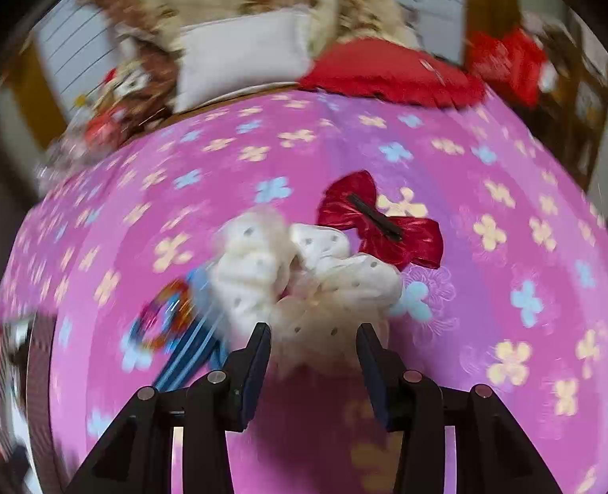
[request] Is it the red satin bow at [381, 221] or the pink flowered bedcover at [485, 177] that's farther from the camera?
[reply] the pink flowered bedcover
[request] Is the point at [438, 410] farther from the camera than the point at [397, 452]?
[reply] no
[request] How big is the depth gap between the point at [279, 436] and the point at [370, 353]?
[reply] 29 mm
[request] What's the range from the camera to the point at [421, 382]?
[reply] 64 mm
[request] Can you measure the point at [397, 452] to the pink flowered bedcover at [485, 177]?
[reply] 289 mm
[request] Work out how far the point at [267, 245] is from the camera's viewpoint.
[reply] 134 mm
[request] How far from the camera would you say the point at [227, 86] is?
[reply] 559 mm
